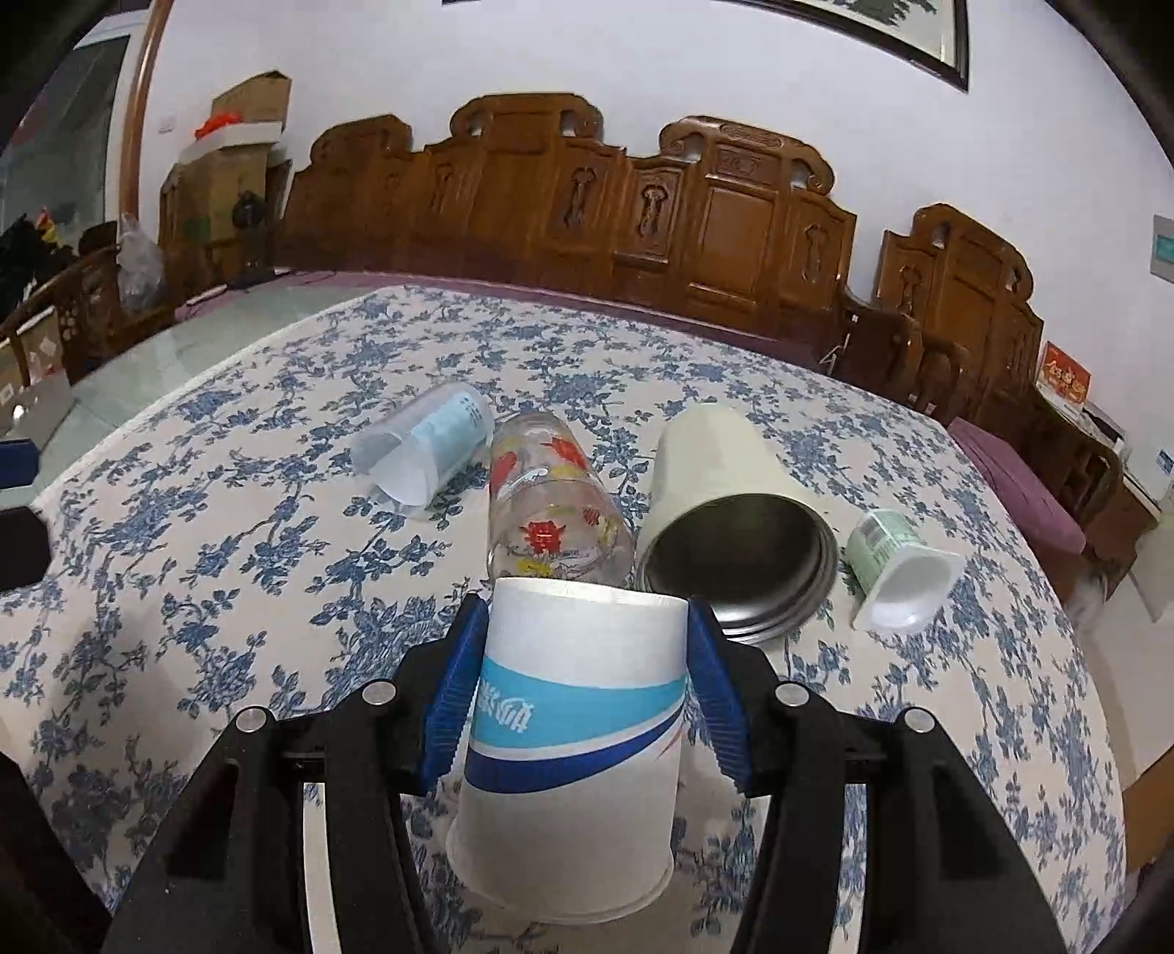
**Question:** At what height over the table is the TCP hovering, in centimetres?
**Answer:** The tips are 7.0 cm up.

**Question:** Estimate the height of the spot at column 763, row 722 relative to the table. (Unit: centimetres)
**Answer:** Its height is 10.6 cm.

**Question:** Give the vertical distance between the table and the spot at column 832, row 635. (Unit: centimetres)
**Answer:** It's 0.0 cm up.

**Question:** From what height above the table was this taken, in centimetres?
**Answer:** The camera is at 17.6 cm.

